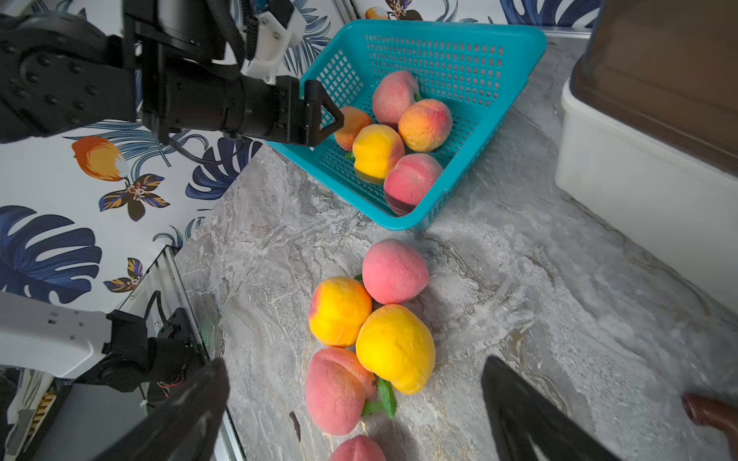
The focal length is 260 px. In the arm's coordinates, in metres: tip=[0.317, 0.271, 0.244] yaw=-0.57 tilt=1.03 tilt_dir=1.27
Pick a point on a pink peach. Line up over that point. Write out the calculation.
Pink peach: pixel (339, 383)
Going straight down, the gripper lands at: (447, 378)
Gap right in the image ≈ -0.098 m
Gap up in the image ≈ -0.005 m
Image right, in the arm's axes = (cos(yaw), sin(yaw)) = (cos(-0.57), sin(-0.57)) = (0.842, -0.540)
Image up, in the arm's axes = (-sin(yaw), cos(yaw)) = (0.540, 0.842)
Move = gap right × image right + gap up × image up = -0.098 × (0.842, -0.540) + (-0.005) × (0.540, 0.842) = (-0.085, 0.049) m
New position = tip + move = (0.317, 0.271) + (-0.085, 0.049) = (0.232, 0.320) m
Distance to move = √((-0.085)² + 0.049²) = 0.098 m
Lined up to begin with (within 0.02 m)? 0.098 ≥ 0.02, so no
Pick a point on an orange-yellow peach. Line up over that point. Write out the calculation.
Orange-yellow peach: pixel (426, 120)
Going straight down, the gripper lands at: (447, 378)
Gap right in the image ≈ 0.028 m (measured parallel to the ground, though from here the point appears left of the landing spot)
Gap up in the image ≈ 0.284 m
Image right, in the arm's axes = (cos(yaw), sin(yaw)) = (cos(-0.57), sin(-0.57)) = (0.842, -0.540)
Image up, in the arm's axes = (-sin(yaw), cos(yaw)) = (0.540, 0.842)
Move = gap right × image right + gap up × image up = 0.028 × (0.842, -0.540) + 0.284 × (0.540, 0.842) = (0.177, 0.224) m
New position = tip + move = (0.317, 0.271) + (0.177, 0.224) = (0.494, 0.495) m
Distance to move = √(0.177² + 0.224²) = 0.285 m
Lined up to begin with (within 0.02 m)? 0.285 ≥ 0.02, so no
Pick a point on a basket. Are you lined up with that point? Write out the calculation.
Basket: pixel (470, 63)
Going straight down, the gripper lands at: (447, 378)
Gap right in the image ≈ 0.096 m
Gap up in the image ≈ 0.348 m
Image right, in the arm's axes = (cos(yaw), sin(yaw)) = (cos(-0.57), sin(-0.57)) = (0.842, -0.540)
Image up, in the arm's axes = (-sin(yaw), cos(yaw)) = (0.540, 0.842)
Move = gap right × image right + gap up × image up = 0.096 × (0.842, -0.540) + 0.348 × (0.540, 0.842) = (0.269, 0.241) m
New position = tip + move = (0.317, 0.271) + (0.269, 0.241) = (0.586, 0.512) m
Distance to move = √(0.269² + 0.241²) = 0.361 m
Lined up (within 0.02 m)? 0.361 ≥ 0.02, so no
